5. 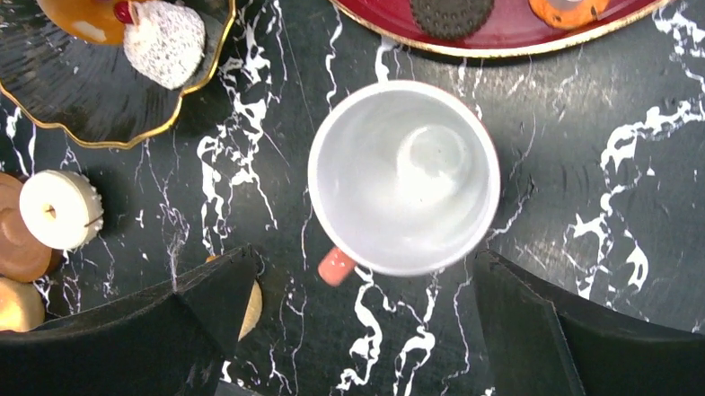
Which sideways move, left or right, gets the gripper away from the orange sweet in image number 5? right
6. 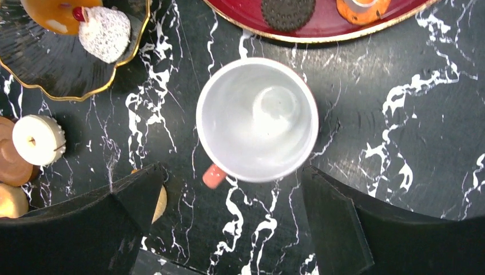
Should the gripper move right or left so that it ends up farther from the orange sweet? right
